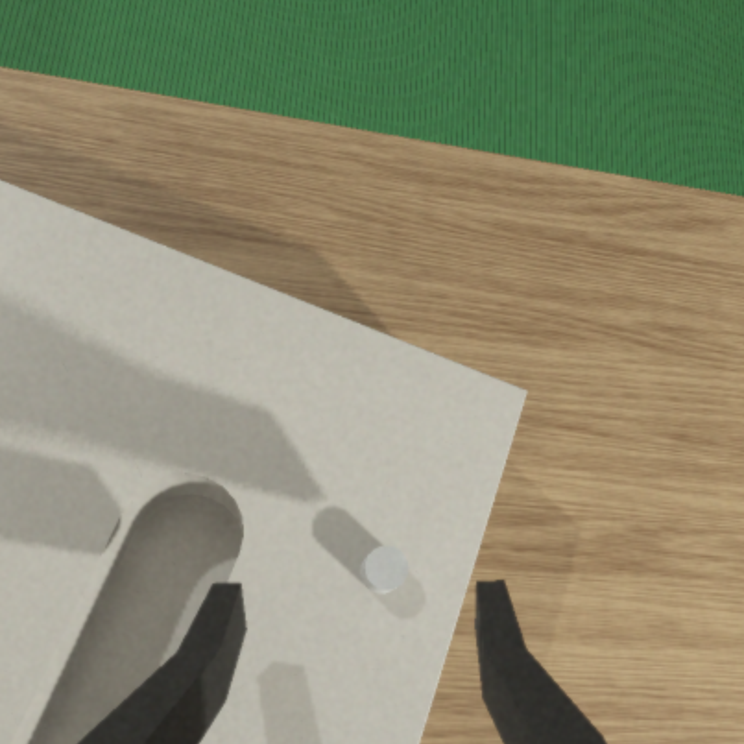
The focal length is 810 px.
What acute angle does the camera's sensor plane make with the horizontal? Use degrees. 22 degrees
